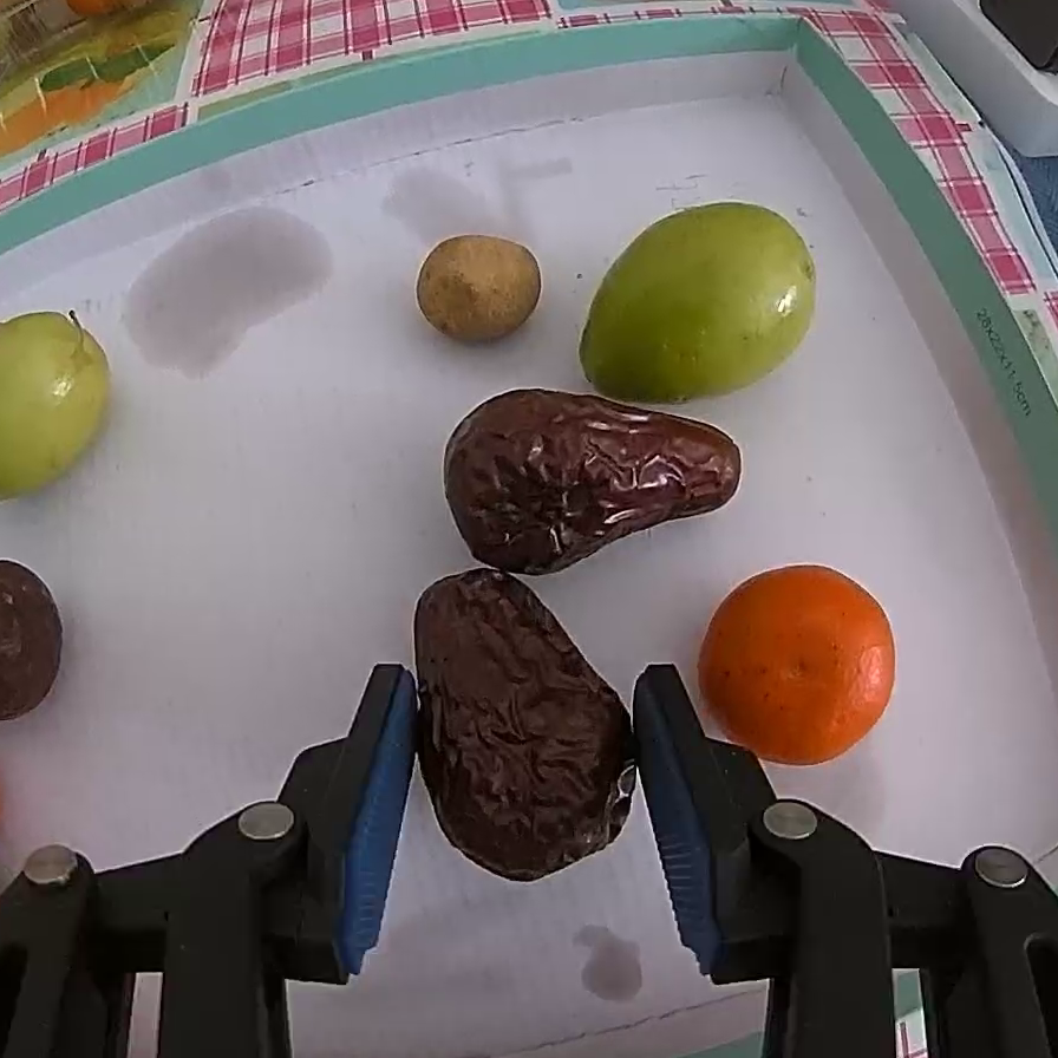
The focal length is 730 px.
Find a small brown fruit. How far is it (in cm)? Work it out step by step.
Location: (477, 288)
Edges: (416, 289), (541, 289)
Apparent span = 541 - 416 = 125 px
Actual span ≈ 2.7 cm
Distance = focal length × actual span / apparent span = 730 × 2.7 / 125 = 15.8 cm
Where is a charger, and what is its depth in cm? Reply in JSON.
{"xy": [1030, 8], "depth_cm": 15.6}
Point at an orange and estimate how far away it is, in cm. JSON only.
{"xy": [796, 664], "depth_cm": 11.1}
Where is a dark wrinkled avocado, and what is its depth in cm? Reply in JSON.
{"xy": [522, 729], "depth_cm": 10.9}
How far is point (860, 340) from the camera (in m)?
0.160
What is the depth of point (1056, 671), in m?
0.131
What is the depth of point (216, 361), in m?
0.166
